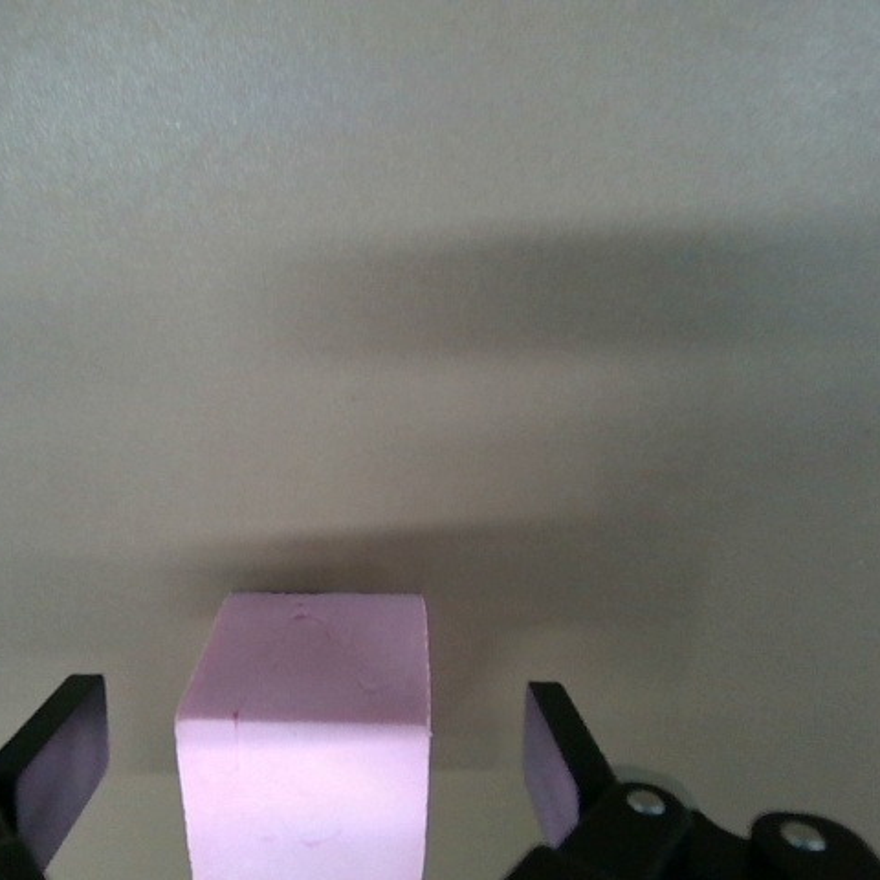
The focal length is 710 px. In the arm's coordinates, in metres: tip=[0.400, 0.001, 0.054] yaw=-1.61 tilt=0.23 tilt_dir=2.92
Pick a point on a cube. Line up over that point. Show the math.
Cube: pixel (307, 734)
Going straight down, the gripper lands at: (336, 581)
Error right in the picture ~ -0.004 m
Error up in the picture ~ -0.011 m
Picture right, in the arm's axes = (cos(yaw), sin(yaw)) = (cos(-1.61), sin(-1.61)) = (-0.039, -0.999)
Picture up, in the arm's axes = (-sin(yaw), cos(yaw)) = (0.999, -0.039)
Move = error right * picture right + error up * picture up = -0.004 * (-0.039, -0.999) + (-0.011) * (0.999, -0.039) = (-0.011, 0.004) m
New position = tip + move = (0.400, 0.001) + (-0.011, 0.004) = (0.389, 0.005) m
Distance to move = sqrt((-0.011)**2 + 0.004**2) = 0.012 m
Already lined up (within 0.02 m)? 0.012 < 0.02, so yes
